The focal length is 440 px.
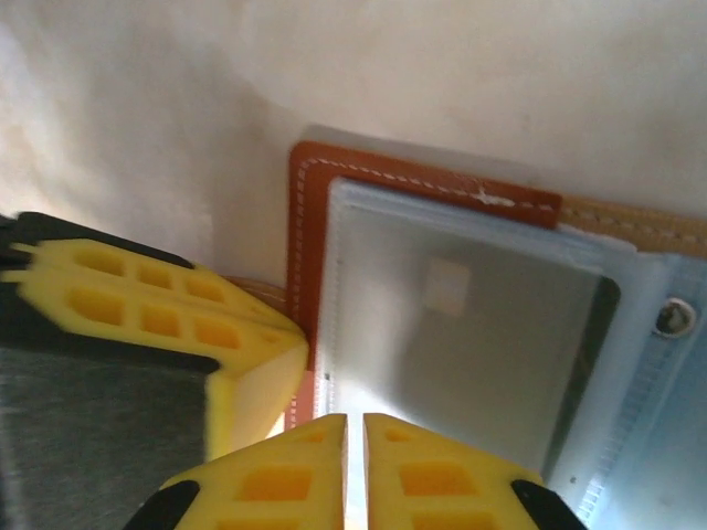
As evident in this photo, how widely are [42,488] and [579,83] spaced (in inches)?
4.30

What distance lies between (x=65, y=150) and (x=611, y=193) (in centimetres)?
17.0

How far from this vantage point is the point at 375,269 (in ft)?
0.320

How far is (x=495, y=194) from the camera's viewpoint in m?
0.078

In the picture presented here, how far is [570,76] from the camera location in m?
0.069

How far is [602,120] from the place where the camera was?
2.70 inches

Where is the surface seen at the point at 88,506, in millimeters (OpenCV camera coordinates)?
(-47, 42, 76)

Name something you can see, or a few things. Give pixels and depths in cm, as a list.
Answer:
- greyish card (464, 331): 9.0 cm

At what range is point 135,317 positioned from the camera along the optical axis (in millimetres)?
82

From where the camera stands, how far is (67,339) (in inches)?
2.65

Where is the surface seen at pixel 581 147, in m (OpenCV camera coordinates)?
(0.038, -0.020, 0.071)

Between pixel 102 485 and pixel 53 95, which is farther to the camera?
pixel 53 95

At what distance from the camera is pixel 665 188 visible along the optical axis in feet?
0.221

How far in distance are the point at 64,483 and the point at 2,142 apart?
166mm

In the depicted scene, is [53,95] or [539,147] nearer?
[539,147]

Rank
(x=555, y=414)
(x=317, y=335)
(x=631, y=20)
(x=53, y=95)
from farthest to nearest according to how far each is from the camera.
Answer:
(x=53, y=95) → (x=317, y=335) → (x=555, y=414) → (x=631, y=20)

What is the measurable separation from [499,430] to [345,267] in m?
0.049

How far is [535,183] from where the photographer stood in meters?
0.077
